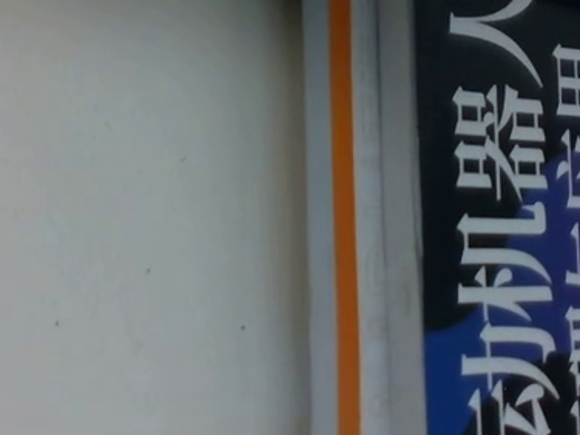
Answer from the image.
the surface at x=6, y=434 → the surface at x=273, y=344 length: 3 inches
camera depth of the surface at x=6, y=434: 9 inches
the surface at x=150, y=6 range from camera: 11 inches
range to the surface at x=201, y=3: 11 inches
